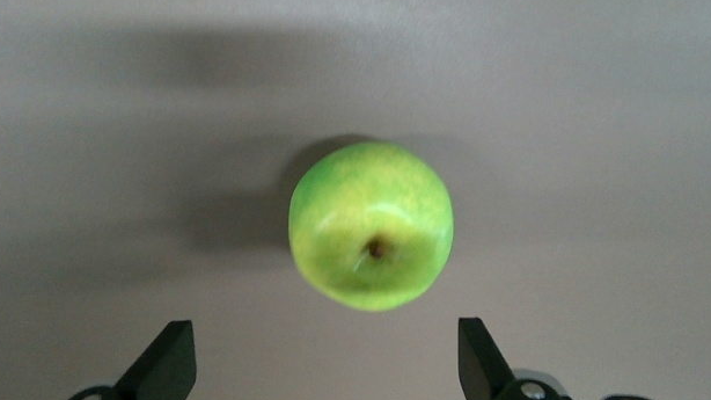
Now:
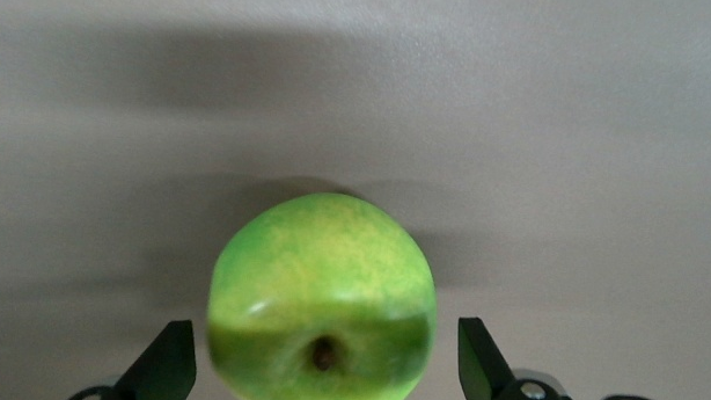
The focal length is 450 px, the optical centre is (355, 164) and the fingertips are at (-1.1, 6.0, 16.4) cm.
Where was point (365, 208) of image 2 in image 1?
[400, 148]
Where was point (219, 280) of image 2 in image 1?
[301, 201]
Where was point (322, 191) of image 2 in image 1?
[364, 140]
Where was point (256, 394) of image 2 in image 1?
[331, 277]
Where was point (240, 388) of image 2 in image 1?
[319, 275]
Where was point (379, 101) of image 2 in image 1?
[401, 74]
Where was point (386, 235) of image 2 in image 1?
[416, 166]
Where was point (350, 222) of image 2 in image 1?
[391, 157]
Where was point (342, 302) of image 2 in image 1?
[390, 209]
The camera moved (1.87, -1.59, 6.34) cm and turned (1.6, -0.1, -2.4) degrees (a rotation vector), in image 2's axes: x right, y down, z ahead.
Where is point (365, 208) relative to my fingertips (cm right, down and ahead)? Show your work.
In image 1: (400, 148)
Lens distortion: small
With the camera's turn undone = (400, 148) rotated by (-1.6, 0.1, 2.4) degrees = (401, 162)
Disparity in y = 162 - 208 = -46 px
Pixels from centre = 162 - 164 = -2 px
Depth = (focal length * move down - pixels from centre * move ahead) / disparity = (450 * (-1.59) - (-2) * 6.34) / (-46) = (-715.5 - (-12.68)) / (-46) = -702.82 / (-46) = 15.3 cm
Right of the camera = (x - centre x) * depth / focal length = (365 - 355) * 15.3 / 450 = 0.3 cm
Down from the camera = (y - centre y) * depth / focal length = (208 - 164) * 15.3 / 450 = 1.5 cm
Offset = (right, down, depth) - fingertips = (0.3, 1.5, 15.3) - (-1.1, 6.0, 16.4) = (1.4, -4.5, -1.1) cm
Between the fingers? no
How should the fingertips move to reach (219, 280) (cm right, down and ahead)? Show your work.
In image 1: (301, 201)
Lens distortion: small
With the camera's turn undone = (301, 201) rotated by (-1.6, 0.1, 2.4) degrees = (300, 211)
Disparity in x = 300 - 219 = 81 px
Pixels from centre = 300 - 355 = -55 px
Depth = (focal length * move right - pixels from centre * move ahead) / disparity = (450 * 1.87 - (-55) * 6.34) / 81 = (841.5 - (-348.7)) / 81 = 1190.2 / 81 = 14.7 cm
Right of the camera = (x - centre x) * depth / focal length = (219 - 355) * 14.7 / 450 = -4.4 cm
Down from the camera = (y - centre y) * depth / focal length = (280 - 164) * 14.7 / 450 = 3.8 cm
Offset = (right, down, depth) - fingertips = (-4.4, 3.8, 14.7) - (-1.1, 6.0, 16.4) = (-3.3, -2.2, -1.7) cm
Between the fingers? no
